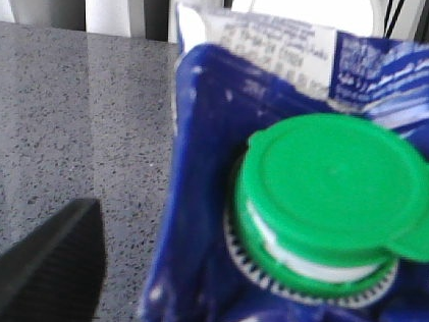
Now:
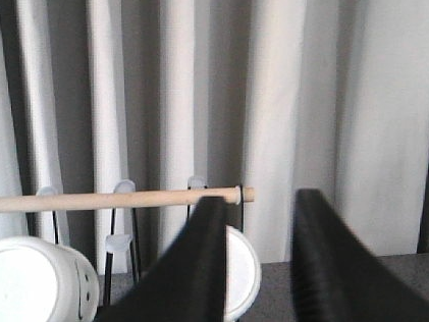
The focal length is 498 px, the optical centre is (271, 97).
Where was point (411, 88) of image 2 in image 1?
out of view
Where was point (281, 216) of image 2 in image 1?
out of view
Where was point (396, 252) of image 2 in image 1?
out of view
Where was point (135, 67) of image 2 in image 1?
out of view
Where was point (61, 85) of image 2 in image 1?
out of view
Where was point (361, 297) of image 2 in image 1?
on the gripper
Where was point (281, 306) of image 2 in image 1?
out of view
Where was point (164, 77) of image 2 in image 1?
out of view
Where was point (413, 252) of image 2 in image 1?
out of view
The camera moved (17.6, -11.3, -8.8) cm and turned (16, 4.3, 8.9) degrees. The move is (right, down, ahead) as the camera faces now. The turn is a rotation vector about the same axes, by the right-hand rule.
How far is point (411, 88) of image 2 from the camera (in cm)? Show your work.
Same point in image 1: out of view, so can't triangulate
Depth ≈ 61.7 cm
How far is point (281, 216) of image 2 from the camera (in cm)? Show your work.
Same point in image 1: out of view, so can't triangulate
Depth ≈ 63.2 cm
